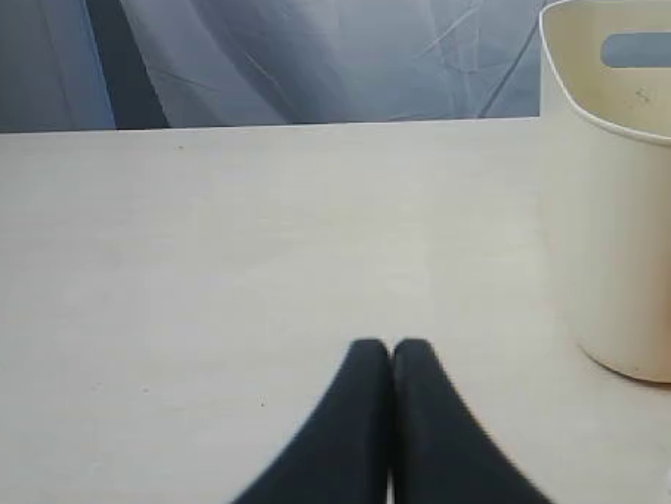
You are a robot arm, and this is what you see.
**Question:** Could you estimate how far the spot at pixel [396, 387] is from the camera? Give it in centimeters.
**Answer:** 9.8 centimeters.

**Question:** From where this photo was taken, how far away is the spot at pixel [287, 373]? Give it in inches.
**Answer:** 16.1 inches.

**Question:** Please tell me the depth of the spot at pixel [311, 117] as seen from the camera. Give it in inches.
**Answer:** 35.9 inches.

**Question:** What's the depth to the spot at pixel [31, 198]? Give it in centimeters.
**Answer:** 60.3 centimeters.

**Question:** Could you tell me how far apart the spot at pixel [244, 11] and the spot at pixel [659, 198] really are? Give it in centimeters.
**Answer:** 66.1 centimeters.

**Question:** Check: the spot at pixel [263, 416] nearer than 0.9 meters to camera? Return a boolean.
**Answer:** True

